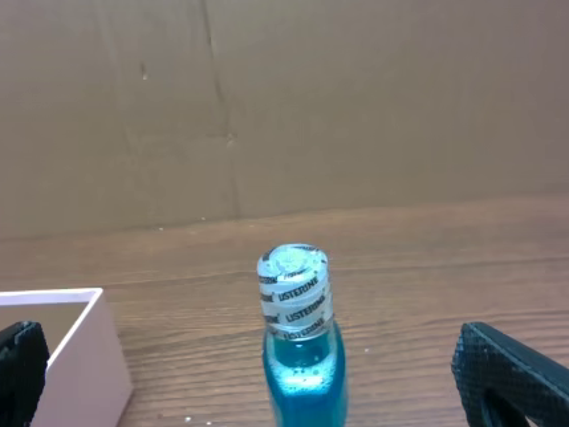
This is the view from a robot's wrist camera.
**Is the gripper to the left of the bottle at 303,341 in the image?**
yes

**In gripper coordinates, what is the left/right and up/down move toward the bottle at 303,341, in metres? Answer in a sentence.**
It's 0.025 meters right and 0.063 meters down in the gripper's frame.

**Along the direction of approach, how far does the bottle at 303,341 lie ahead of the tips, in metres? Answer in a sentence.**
The bottle at 303,341 lies ahead of the gripper tips, along the gripper axis, by 0.067 meters.

